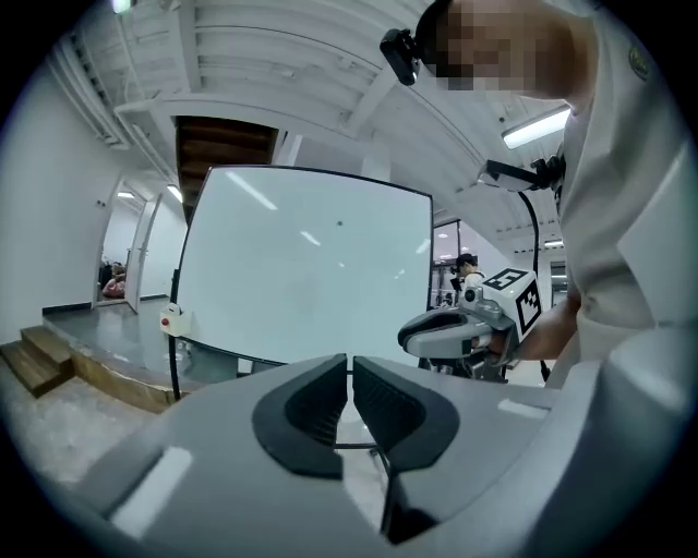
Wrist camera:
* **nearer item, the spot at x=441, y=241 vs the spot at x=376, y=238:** spot at x=376, y=238
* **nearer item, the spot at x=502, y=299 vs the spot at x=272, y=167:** spot at x=502, y=299
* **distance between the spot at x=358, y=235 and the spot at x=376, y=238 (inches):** 3.3
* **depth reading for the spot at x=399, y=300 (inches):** 27.5
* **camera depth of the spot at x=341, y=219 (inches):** 27.3
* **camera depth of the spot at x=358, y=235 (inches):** 27.4
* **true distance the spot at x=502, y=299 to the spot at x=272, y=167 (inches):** 37.0
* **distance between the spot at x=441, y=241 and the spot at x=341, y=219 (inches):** 253.7
